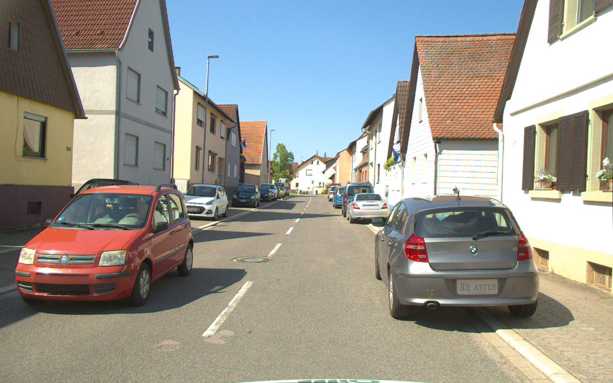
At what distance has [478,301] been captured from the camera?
5.57m

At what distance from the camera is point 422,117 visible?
75.6 ft

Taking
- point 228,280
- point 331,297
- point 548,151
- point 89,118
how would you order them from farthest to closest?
point 89,118
point 548,151
point 228,280
point 331,297

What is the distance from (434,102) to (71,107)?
13.3m

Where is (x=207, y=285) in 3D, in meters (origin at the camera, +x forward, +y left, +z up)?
(8.25, 1.67, -1.48)

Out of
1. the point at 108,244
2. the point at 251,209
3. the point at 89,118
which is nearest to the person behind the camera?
the point at 108,244

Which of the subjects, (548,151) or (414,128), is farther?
(414,128)

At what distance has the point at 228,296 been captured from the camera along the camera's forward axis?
7412 millimetres

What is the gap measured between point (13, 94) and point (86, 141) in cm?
724

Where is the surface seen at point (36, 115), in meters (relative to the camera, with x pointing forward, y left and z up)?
(15.41, 8.21, 2.08)

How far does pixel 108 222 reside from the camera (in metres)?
7.43

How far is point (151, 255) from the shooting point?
707 cm

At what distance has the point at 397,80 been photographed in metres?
30.5

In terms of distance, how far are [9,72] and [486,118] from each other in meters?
15.7

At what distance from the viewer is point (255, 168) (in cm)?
7567

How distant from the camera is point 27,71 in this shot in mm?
14784

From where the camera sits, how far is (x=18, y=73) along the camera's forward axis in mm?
14390

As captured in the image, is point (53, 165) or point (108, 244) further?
point (53, 165)

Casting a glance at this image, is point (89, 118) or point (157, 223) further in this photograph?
point (89, 118)

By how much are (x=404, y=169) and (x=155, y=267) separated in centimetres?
2144

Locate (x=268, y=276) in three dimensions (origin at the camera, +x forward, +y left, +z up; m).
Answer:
(9.14, 0.77, -1.49)

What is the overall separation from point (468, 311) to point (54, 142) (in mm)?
14509

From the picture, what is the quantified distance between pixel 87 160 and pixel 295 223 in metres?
9.01
